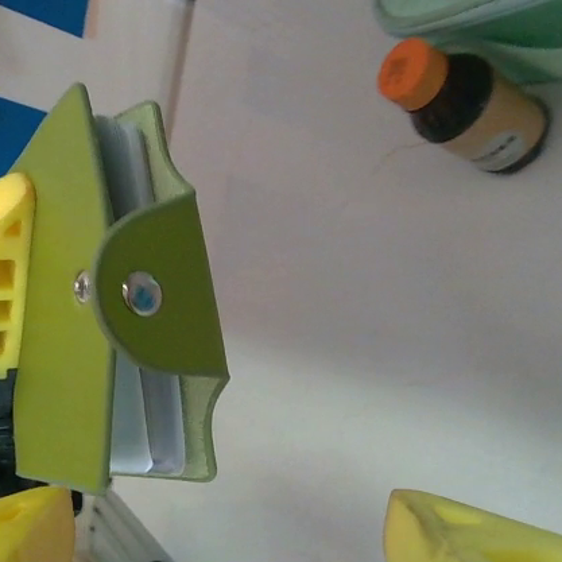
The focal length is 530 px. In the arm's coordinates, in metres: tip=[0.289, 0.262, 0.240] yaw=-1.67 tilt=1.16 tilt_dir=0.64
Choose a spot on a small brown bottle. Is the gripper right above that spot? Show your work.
Small brown bottle: at (475, 109)
Where the gripper would land: right of the image
Gap right in the image ≈ -0.032 m
Gap up in the image ≈ 0.175 m
Image right, in the arm's axes = (cos(yaw), sin(yaw)) = (cos(-1.67), sin(-1.67)) = (-0.099, -0.995)
Image up, in the arm's axes = (-sin(yaw), cos(yaw)) = (0.995, -0.099)
Move = gap right * image right + gap up * image up = -0.032 * (-0.099, -0.995) + 0.175 * (0.995, -0.099) = (0.177, 0.015) m
Target = tip + move = (0.289, 0.262) + (0.177, 0.015) = (0.466, 0.277) m
Length of the move = sqrt(0.177^2 + 0.015^2) = 0.178 m
Lined up (within 0.02 m)? 0.178 >= 0.02, so no
